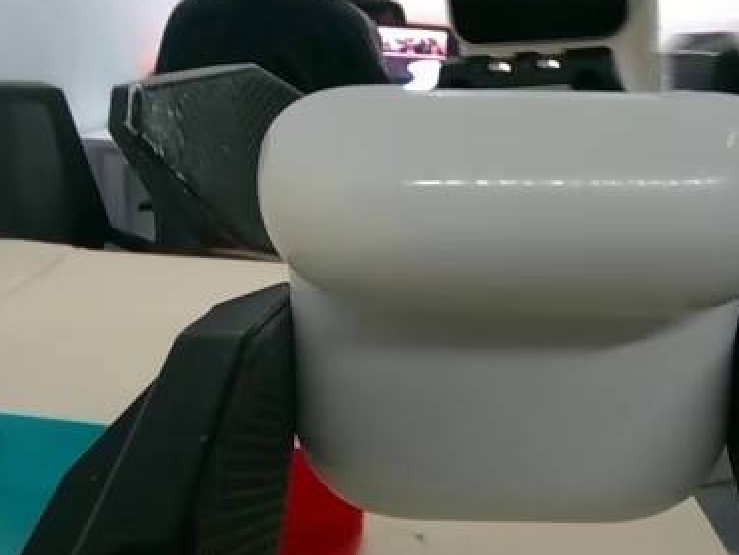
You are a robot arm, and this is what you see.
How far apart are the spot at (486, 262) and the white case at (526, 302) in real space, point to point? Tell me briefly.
It's about 7 millimetres.
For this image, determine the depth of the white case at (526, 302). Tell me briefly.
Looks like 77 millimetres.
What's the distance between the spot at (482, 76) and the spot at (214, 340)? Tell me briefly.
103 millimetres
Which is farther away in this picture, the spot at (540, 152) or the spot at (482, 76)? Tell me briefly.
That would be the spot at (482, 76).
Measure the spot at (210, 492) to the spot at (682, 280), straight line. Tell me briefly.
That's roughly 47 millimetres.
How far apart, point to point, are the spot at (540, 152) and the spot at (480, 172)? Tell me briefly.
roughly 6 millimetres
